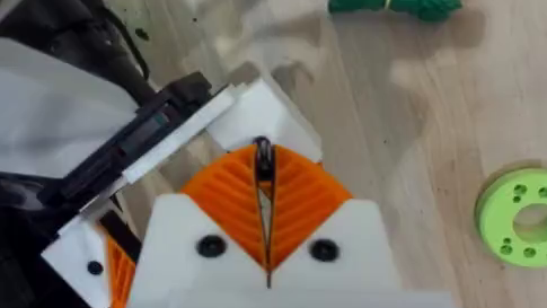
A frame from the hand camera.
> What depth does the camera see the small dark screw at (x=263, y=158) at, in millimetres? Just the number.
197
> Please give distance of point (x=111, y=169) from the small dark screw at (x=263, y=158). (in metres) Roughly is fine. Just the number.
0.08
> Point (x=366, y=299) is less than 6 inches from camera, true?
Yep
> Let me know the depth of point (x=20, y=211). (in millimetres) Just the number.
1408
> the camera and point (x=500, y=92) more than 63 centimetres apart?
Nope
